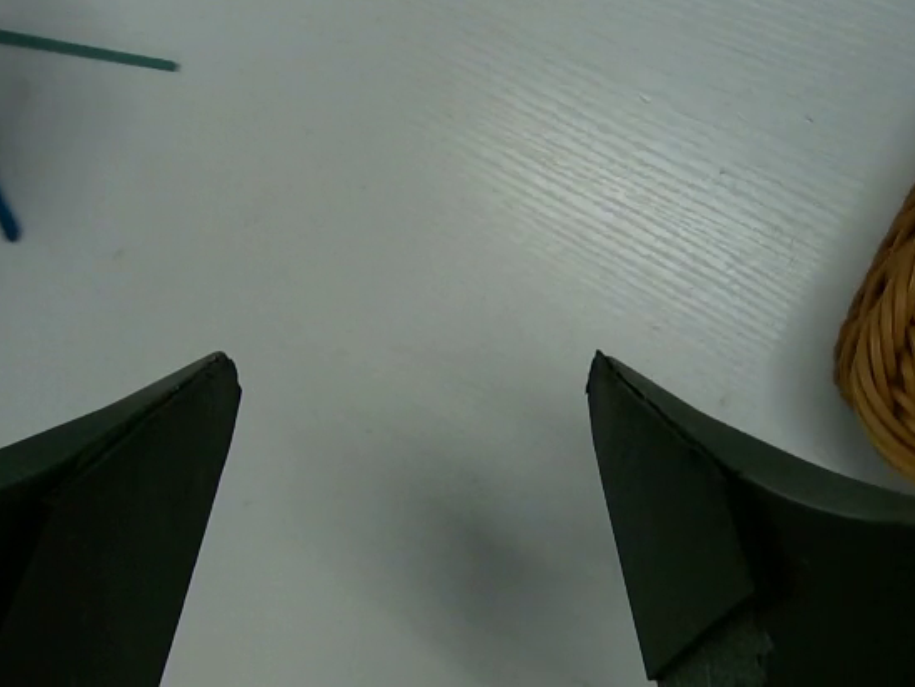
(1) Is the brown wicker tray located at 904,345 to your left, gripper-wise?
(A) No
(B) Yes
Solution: (A) No
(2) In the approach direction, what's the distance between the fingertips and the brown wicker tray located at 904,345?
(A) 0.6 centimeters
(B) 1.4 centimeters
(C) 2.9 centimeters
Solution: (C) 2.9 centimeters
